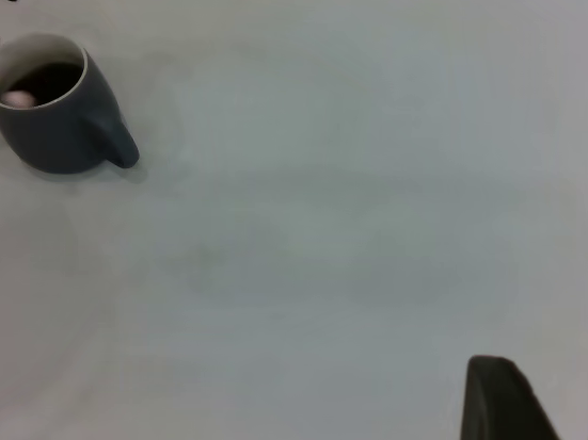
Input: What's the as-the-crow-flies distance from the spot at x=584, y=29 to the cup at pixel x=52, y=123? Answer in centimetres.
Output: 51.1
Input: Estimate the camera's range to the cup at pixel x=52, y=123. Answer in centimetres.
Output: 50.7
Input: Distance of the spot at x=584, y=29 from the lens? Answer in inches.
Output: 25.7
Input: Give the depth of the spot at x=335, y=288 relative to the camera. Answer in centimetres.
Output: 51.2
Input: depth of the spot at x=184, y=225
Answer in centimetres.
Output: 54.3
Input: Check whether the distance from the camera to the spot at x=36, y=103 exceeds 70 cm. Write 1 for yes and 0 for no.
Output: 0
